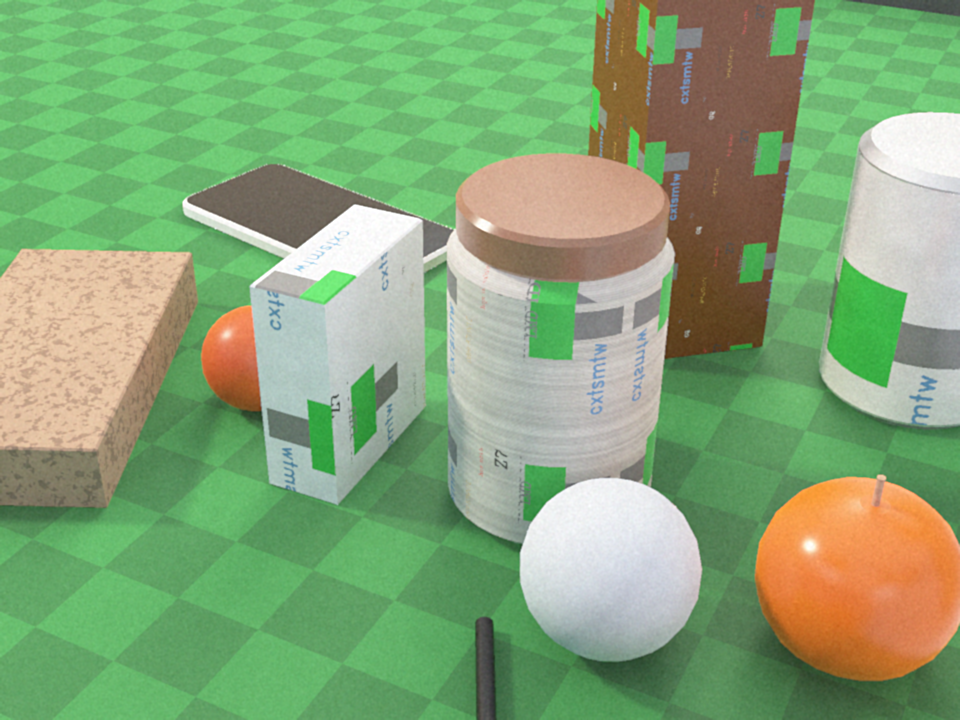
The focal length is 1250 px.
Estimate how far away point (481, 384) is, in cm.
41.4
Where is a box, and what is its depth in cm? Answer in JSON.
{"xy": [341, 350], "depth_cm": 43.8}
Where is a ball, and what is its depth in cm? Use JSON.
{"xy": [610, 569], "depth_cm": 36.7}
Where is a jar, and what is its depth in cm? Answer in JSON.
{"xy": [553, 332], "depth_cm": 39.1}
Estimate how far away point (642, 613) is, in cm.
36.9
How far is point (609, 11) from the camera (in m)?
0.517
